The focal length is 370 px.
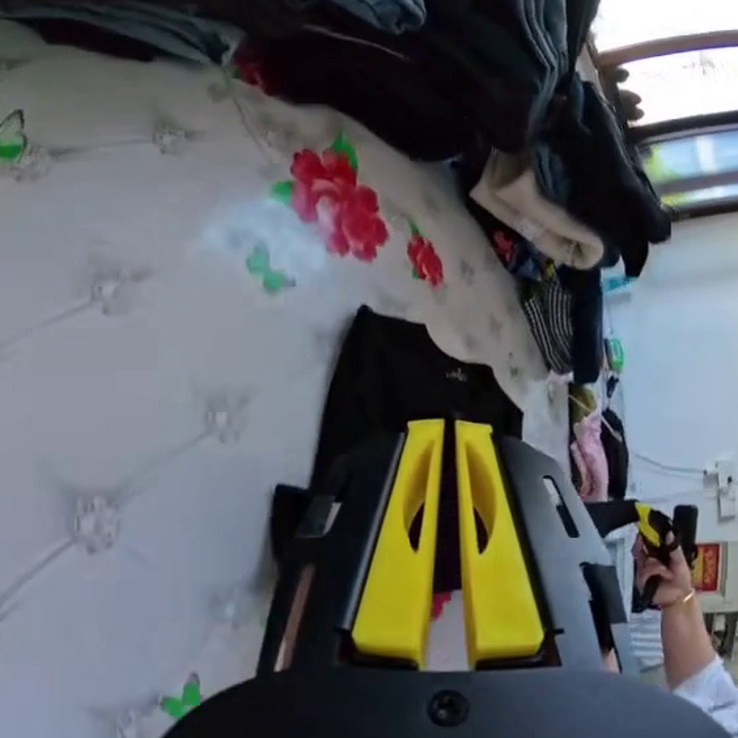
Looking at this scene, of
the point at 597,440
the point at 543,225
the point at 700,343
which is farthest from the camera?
the point at 700,343

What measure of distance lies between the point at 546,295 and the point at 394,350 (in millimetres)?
652

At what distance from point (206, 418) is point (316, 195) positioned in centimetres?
31.1

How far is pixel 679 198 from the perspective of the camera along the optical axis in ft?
6.525

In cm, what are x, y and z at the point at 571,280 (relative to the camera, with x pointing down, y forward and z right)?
(-25.5, 87.6, 52.9)

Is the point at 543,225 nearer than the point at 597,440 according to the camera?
Yes

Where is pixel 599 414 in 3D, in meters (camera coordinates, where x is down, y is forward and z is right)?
(0.151, 1.171, 0.852)

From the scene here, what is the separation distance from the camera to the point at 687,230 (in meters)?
2.062

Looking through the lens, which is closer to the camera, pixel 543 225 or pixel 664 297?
pixel 543 225

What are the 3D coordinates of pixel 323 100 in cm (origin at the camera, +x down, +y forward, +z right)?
(-39.4, 47.4, -8.6)

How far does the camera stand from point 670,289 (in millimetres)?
2135

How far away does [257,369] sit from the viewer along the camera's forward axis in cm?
35.9

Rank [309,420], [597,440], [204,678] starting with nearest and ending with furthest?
1. [204,678]
2. [309,420]
3. [597,440]

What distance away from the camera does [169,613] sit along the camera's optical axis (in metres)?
0.237

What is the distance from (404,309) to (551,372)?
2.477 feet

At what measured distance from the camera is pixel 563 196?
64.5 cm

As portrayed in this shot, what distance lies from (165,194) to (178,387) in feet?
0.600

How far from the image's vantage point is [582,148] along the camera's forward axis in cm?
53.2

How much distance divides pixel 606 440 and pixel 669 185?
2538mm

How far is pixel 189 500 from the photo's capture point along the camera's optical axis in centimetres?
28.1

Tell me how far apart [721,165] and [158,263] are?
3604 millimetres

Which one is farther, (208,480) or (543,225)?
(543,225)

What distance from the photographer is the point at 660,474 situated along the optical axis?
1932mm
